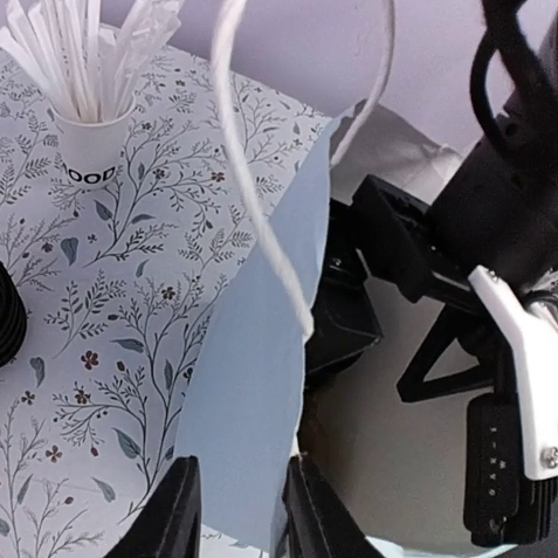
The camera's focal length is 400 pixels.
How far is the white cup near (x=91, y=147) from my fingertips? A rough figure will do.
36 cm
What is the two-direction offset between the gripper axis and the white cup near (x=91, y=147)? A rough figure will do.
left: 15 cm, up: 4 cm
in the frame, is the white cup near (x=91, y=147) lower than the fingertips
no
